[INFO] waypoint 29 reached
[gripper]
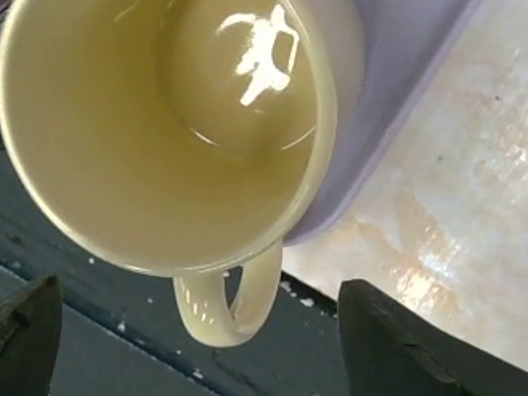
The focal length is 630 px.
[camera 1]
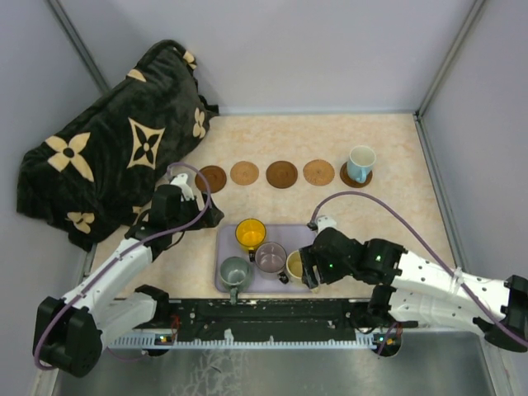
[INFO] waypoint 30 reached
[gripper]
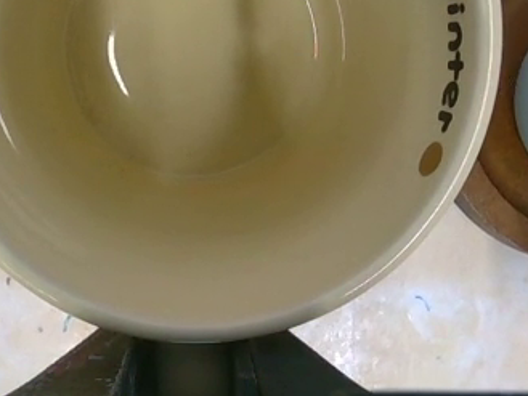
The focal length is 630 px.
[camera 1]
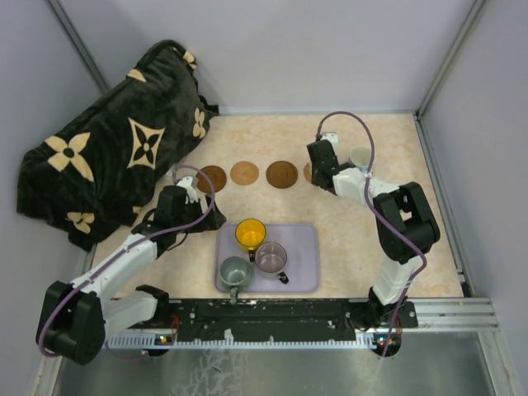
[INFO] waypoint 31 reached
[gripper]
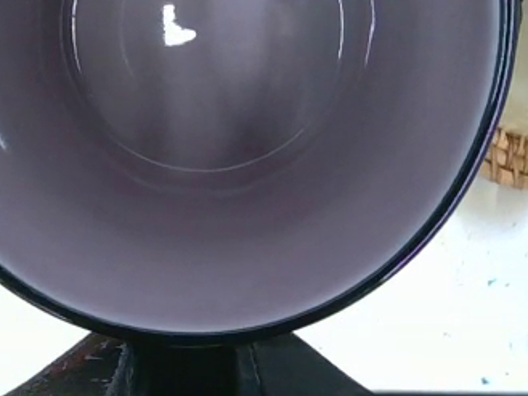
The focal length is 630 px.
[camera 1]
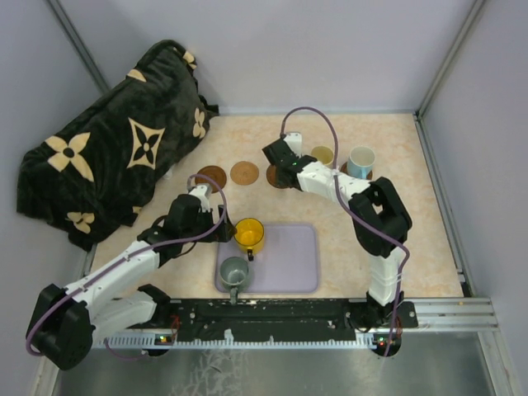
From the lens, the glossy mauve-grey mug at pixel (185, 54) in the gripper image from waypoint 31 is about 12.7 cm away.
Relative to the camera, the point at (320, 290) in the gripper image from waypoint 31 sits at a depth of 9.2 cm.
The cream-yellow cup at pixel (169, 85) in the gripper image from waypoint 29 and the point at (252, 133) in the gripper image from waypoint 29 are 3.4 cm apart.
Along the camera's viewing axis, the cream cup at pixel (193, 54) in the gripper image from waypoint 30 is 13.4 cm out.
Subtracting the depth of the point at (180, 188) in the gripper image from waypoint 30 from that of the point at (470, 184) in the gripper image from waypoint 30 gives 5.7 cm.
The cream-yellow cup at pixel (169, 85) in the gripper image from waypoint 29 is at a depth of 22.3 cm.
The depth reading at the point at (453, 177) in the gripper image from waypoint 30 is 9.4 cm.
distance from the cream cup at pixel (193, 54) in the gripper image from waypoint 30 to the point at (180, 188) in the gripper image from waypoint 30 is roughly 2.9 cm
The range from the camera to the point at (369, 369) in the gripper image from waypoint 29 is 12.1 cm.
